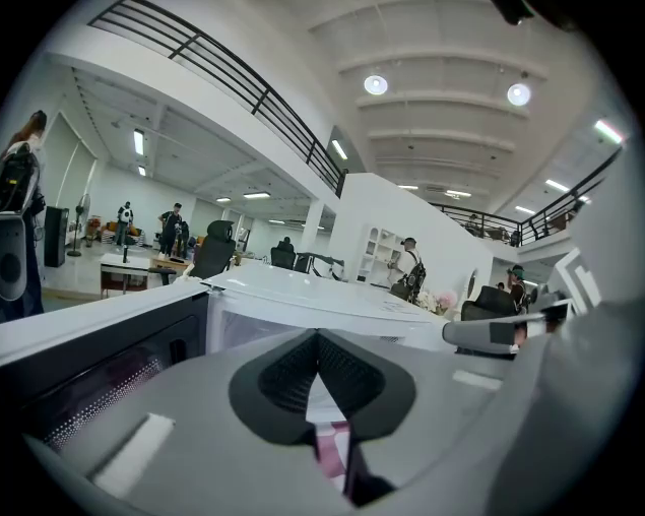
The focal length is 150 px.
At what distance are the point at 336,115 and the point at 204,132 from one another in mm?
2788

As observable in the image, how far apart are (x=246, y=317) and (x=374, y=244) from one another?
3.13 meters

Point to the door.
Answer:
(100, 356)

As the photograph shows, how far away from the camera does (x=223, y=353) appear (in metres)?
0.06

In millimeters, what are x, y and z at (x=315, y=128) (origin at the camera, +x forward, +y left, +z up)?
(2581, 133, 2665)

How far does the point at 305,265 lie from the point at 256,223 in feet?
8.93

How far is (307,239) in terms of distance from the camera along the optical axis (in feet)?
10.82

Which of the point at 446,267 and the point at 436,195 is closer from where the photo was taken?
the point at 446,267

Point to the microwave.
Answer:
[332, 305]

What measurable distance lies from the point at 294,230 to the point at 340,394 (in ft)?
15.18

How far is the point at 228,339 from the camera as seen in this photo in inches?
6.40

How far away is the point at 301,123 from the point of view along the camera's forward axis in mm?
2313

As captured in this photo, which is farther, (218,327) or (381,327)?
(381,327)

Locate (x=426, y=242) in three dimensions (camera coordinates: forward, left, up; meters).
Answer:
(2.617, -1.988, 0.300)

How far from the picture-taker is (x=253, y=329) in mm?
174

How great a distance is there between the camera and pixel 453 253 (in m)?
2.40

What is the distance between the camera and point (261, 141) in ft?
6.05

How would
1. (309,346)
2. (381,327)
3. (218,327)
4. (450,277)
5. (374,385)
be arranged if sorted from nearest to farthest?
(374,385) → (309,346) → (218,327) → (381,327) → (450,277)

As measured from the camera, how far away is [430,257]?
2.58 m
